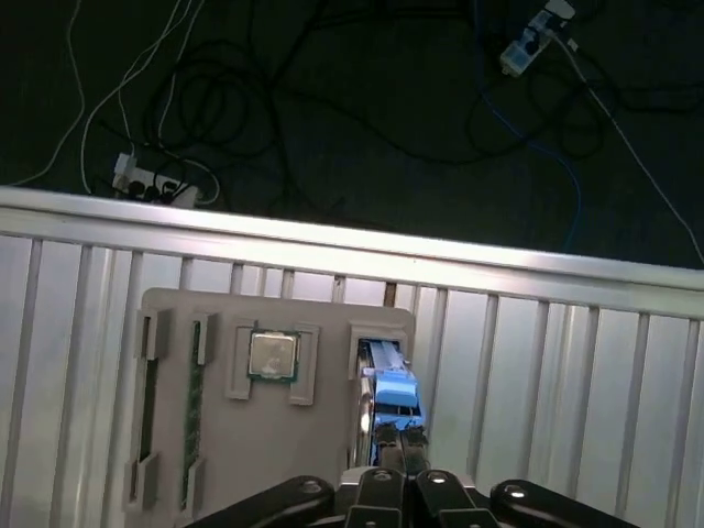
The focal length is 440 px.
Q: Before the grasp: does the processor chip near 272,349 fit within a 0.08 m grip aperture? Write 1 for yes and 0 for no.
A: 1
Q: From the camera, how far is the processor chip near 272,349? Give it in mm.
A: Roughly 315 mm
